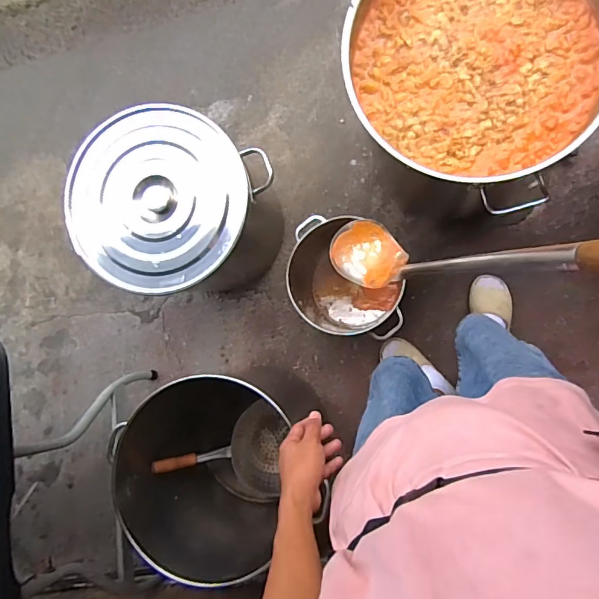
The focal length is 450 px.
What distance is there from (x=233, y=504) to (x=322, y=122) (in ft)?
4.01

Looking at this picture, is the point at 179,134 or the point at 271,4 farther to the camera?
the point at 271,4

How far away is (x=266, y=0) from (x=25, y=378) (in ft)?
4.90

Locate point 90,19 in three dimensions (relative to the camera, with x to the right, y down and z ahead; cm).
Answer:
(-75.6, -103.2, 169.2)

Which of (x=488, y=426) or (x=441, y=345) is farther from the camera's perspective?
(x=441, y=345)

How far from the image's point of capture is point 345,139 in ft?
4.72

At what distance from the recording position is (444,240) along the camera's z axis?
139.6 cm

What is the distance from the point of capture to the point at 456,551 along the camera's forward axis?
1.012ft

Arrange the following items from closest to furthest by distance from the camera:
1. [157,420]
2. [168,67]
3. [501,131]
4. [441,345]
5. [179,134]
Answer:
1. [501,131]
2. [179,134]
3. [157,420]
4. [441,345]
5. [168,67]

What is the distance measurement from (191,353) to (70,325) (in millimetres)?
436

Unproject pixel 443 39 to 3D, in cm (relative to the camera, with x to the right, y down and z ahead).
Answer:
(29.3, -52.5, 86.8)

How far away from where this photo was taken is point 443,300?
1.36 m

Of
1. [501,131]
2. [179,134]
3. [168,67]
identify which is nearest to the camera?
[501,131]

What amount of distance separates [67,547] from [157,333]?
746 millimetres

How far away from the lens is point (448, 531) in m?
0.33

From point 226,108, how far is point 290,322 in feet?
2.43

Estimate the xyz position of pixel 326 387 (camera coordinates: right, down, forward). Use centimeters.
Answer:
(9.2, 27.5, 143.2)

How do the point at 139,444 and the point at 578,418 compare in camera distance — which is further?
the point at 139,444

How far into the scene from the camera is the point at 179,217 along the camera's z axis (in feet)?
3.64

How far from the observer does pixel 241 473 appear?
134.1 centimetres

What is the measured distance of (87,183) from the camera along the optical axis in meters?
1.14

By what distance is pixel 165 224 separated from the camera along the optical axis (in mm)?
1115

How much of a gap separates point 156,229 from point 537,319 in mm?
1097
